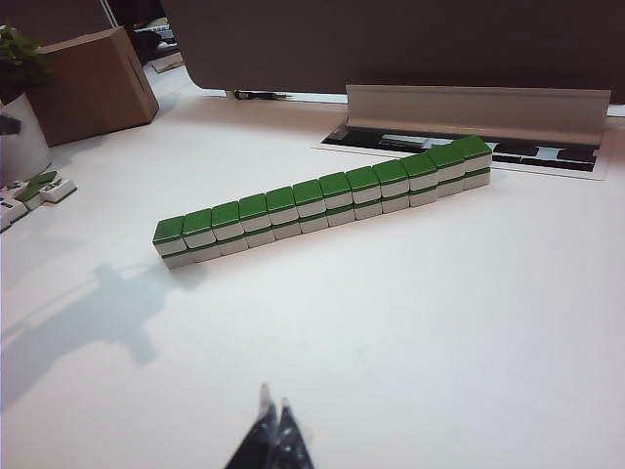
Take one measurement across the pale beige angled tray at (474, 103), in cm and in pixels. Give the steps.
True size ≈ 36.0 cm
Edges: (348, 109), (605, 119)
Size in the image = √((605 - 348)² + (119 - 109)²) = 257 px
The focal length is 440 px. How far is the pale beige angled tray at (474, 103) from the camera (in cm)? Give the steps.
Distance from the camera = focal length · true size / size in the image = 440 · 36.0 / 257 = 61.6 cm
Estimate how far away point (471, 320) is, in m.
0.380
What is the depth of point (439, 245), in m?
0.460
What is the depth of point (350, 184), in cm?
50.6
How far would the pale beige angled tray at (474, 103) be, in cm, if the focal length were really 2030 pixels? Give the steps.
Distance from the camera = focal length · true size / size in the image = 2030 · 36.0 / 257 = 284.4 cm
